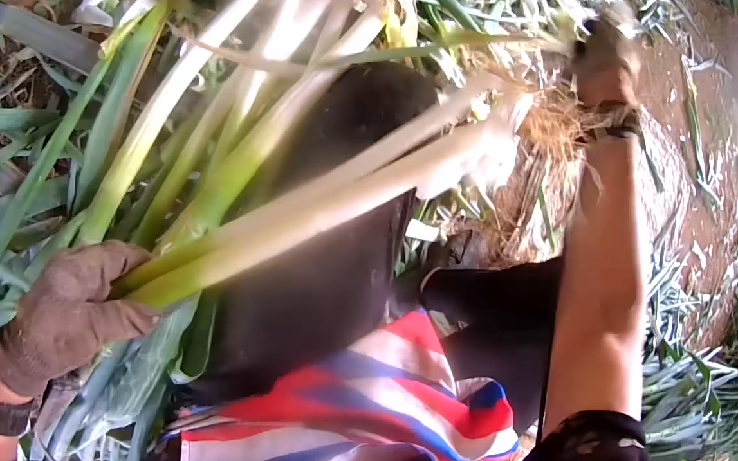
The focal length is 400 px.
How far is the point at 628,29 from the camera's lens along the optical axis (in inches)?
38.49

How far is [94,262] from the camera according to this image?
19.9cm

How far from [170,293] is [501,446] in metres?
0.370

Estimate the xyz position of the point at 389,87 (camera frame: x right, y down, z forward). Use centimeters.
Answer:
(2.4, -14.9, 39.4)

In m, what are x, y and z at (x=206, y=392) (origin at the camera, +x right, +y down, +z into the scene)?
(-0.149, 0.156, 0.330)

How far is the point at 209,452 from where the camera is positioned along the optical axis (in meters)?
0.222

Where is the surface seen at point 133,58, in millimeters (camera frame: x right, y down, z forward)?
(-251, -188, 343)

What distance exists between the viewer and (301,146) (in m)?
0.365

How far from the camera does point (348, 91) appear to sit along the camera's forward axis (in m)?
0.373

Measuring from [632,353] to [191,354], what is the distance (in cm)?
38.9

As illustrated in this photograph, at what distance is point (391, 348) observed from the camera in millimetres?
397

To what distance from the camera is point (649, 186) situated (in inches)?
41.63

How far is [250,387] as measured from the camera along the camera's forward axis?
32.7cm

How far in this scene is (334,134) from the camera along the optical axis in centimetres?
37.8
